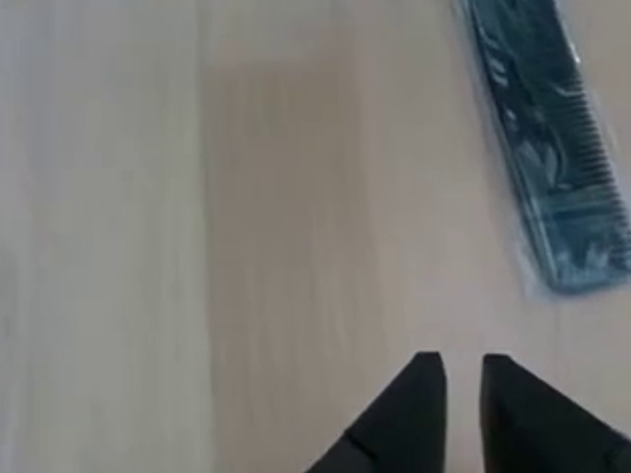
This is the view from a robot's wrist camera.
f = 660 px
Prompt: Could you estimate how far pixel (146,441) is from the camera (millimetres)?
Response: 172 millimetres

Prompt: Could you estimate how far pixel (71,324) is from the camera (millimetres)?
Response: 186 millimetres

Prompt: Could you estimate how far the black comb at (547,104) is from the camera (millimetres)?
Response: 192 millimetres

